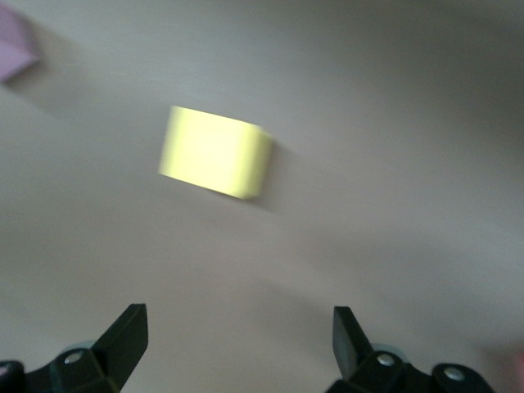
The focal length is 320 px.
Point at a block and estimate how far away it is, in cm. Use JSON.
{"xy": [217, 153], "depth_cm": 25.7}
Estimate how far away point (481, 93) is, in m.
0.275
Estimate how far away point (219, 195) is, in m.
0.325
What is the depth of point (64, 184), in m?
0.359
